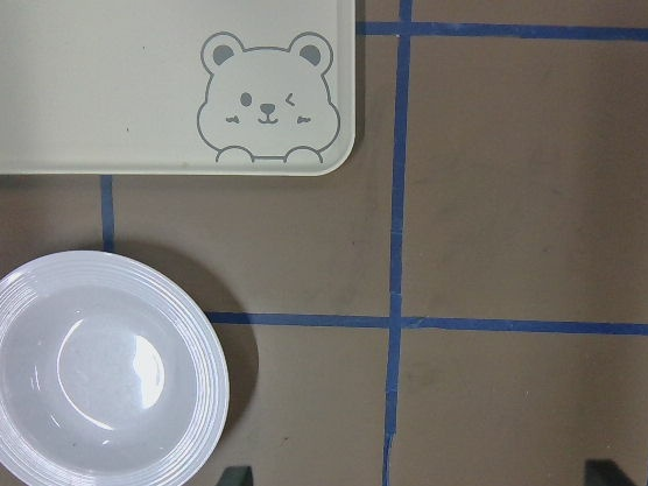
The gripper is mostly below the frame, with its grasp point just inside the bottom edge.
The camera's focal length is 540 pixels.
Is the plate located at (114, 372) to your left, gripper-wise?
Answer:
Yes.
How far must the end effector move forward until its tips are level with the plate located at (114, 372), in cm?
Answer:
31.1 cm.
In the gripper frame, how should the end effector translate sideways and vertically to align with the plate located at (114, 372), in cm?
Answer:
Left by 24.3 cm / down by 5.2 cm.
